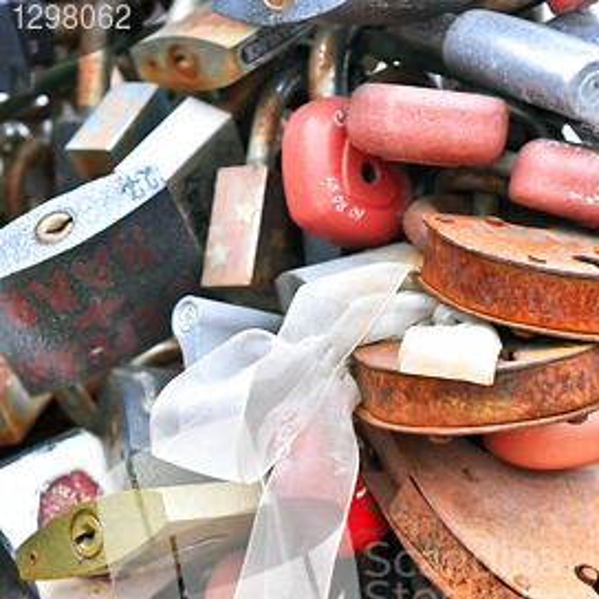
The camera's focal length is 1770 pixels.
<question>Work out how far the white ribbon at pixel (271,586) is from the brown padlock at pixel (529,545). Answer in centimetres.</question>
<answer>8.8cm</answer>
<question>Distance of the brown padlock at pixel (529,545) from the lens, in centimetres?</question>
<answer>60.0cm</answer>
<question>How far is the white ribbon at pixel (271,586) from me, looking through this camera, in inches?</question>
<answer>23.5in</answer>
